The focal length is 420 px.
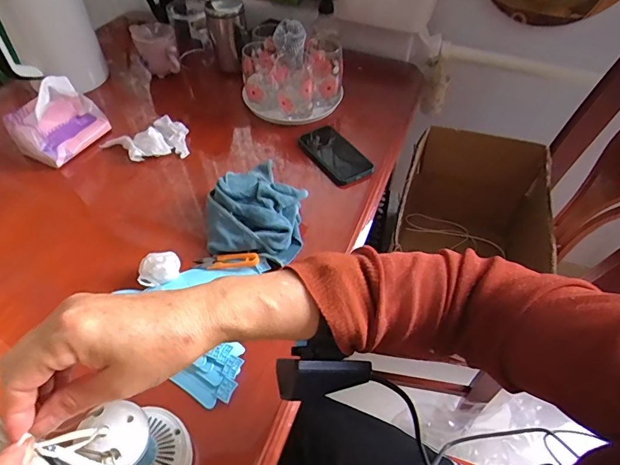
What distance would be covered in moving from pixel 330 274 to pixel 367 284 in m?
0.03

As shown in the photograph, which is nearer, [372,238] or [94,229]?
[94,229]

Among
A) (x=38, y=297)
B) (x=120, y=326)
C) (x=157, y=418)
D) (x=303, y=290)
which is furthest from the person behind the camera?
(x=38, y=297)

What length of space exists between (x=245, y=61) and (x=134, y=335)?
1.953 ft

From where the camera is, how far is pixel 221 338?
10.53 inches

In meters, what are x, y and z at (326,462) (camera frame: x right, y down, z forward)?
(0.023, 0.333, 0.612)

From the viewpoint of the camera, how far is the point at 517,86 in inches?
38.09

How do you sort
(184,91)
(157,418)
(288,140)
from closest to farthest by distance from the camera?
(157,418)
(288,140)
(184,91)

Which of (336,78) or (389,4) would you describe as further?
(389,4)

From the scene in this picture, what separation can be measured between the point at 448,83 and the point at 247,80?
0.54 m

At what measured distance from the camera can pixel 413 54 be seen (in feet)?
3.06

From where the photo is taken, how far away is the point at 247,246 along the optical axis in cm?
55.5

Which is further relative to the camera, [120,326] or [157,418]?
[157,418]

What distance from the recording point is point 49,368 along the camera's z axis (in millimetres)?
232

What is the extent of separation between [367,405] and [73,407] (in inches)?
34.69

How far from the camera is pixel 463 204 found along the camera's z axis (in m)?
0.92

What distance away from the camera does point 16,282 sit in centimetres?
56.4

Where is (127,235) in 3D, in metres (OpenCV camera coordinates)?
(-0.265, 0.005, 0.615)

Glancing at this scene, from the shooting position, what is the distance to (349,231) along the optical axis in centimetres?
62.1

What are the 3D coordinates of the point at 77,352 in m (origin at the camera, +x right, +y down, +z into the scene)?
(-0.128, 0.066, 0.232)

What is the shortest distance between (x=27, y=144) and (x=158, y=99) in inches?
11.67

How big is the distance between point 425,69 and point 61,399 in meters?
0.94

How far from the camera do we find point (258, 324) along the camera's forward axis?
10.91 inches
